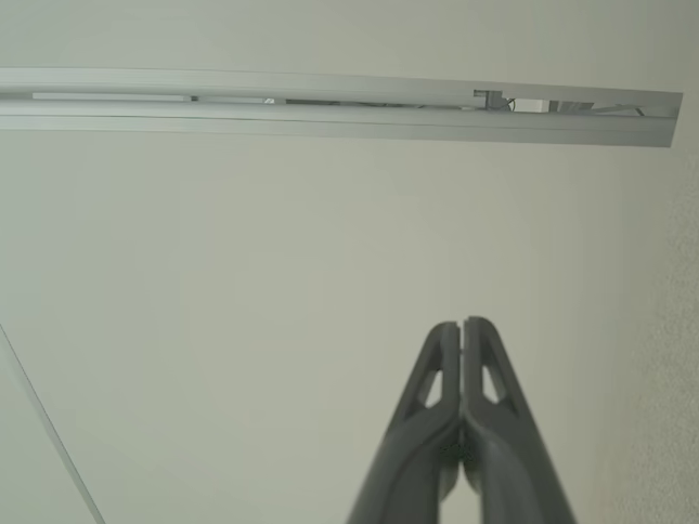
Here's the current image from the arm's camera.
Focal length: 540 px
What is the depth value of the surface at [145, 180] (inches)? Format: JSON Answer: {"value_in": 30.6}
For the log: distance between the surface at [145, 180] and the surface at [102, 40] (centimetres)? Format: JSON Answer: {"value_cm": 17.2}
